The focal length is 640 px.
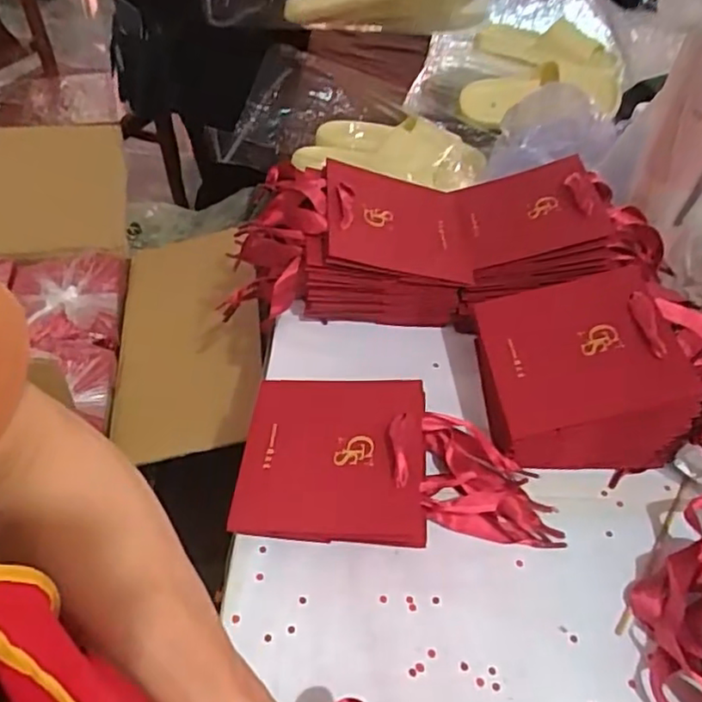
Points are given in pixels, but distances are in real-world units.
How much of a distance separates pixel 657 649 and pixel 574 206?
15.37 inches

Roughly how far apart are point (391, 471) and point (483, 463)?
0.305ft

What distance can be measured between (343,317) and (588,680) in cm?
36.5

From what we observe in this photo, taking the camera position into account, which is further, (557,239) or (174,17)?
(174,17)

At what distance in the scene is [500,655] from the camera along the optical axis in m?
0.437

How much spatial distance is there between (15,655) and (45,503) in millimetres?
128

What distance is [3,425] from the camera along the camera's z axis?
271mm

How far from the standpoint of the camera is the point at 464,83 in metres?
1.095

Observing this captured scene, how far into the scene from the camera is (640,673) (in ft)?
1.436

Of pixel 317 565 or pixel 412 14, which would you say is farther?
pixel 412 14

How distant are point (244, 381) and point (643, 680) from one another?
0.507 m

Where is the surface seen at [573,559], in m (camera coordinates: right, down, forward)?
(0.168, 0.158, 0.486)

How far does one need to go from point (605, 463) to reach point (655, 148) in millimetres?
318

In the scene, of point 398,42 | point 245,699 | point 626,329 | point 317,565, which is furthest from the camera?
point 398,42

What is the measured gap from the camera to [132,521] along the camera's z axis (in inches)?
11.84

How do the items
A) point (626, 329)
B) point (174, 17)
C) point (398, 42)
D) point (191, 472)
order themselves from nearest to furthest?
1. point (626, 329)
2. point (191, 472)
3. point (174, 17)
4. point (398, 42)

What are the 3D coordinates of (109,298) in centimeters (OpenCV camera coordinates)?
(-33.5, -7.2, 89.0)

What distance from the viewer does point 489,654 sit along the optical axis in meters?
0.437

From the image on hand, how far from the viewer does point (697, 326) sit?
53.6 centimetres

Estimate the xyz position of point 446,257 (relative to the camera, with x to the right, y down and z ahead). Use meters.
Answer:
(0.091, -0.089, 0.611)

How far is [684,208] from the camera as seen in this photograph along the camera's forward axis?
2.053 ft

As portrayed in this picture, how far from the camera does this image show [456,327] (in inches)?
24.94

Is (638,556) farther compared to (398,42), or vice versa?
(398,42)
